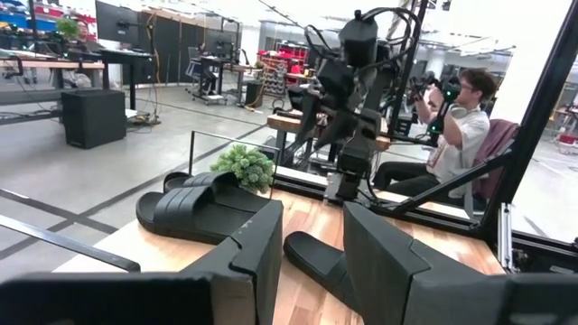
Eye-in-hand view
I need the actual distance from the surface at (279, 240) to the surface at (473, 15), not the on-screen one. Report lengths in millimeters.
5275mm
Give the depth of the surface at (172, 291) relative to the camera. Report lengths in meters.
0.034m
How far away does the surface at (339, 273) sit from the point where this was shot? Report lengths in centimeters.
48.5cm
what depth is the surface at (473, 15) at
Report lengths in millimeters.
4133mm
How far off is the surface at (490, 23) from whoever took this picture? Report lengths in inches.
159.8in
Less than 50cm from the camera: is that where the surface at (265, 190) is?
no
